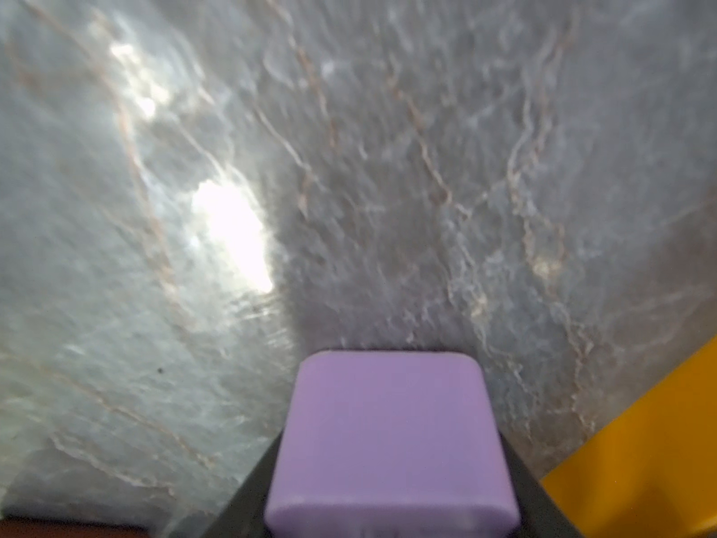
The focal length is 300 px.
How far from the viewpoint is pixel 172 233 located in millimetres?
60

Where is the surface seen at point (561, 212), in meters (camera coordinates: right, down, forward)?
(0.041, -0.011, 0.057)

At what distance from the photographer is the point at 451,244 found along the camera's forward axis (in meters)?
0.061

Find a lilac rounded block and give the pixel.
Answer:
(389, 466)

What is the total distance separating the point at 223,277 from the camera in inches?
2.59

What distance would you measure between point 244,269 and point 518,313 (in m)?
0.065

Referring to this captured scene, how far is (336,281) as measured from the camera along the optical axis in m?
0.066

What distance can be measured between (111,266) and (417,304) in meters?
0.064

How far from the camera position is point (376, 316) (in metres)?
0.072

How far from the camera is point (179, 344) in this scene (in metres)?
0.077

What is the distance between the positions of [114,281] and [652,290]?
12.2 cm

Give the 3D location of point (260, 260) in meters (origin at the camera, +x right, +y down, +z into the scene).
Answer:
(-0.020, -0.002, 0.063)

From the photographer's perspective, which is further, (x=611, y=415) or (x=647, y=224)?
(x=611, y=415)

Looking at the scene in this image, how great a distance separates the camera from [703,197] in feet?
0.182

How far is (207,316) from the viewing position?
0.072 metres

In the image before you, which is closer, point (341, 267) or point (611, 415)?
point (341, 267)

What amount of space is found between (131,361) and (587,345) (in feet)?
0.393

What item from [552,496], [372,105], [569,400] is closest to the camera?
[372,105]
